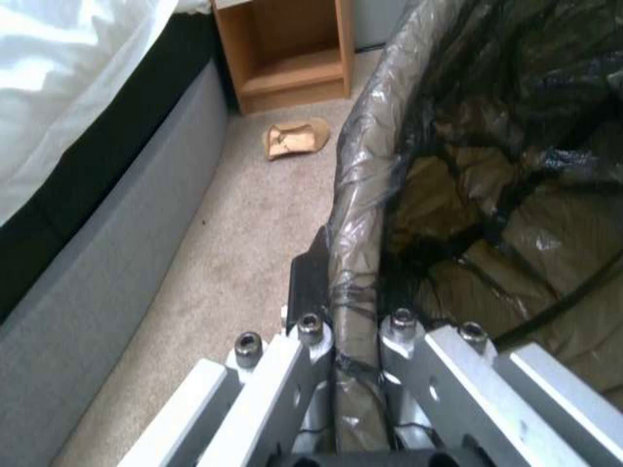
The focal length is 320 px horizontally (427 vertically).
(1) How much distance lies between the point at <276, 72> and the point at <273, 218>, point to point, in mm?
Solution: My estimate is 603 mm.
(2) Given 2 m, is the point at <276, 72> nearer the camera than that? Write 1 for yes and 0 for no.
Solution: 1
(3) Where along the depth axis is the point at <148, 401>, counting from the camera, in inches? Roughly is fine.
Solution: About 23 in from the camera.
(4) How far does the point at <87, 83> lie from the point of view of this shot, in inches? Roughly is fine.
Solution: Close to 21 in.
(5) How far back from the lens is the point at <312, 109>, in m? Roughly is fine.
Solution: Close to 1.14 m.
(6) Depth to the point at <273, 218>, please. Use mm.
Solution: Looks like 822 mm.
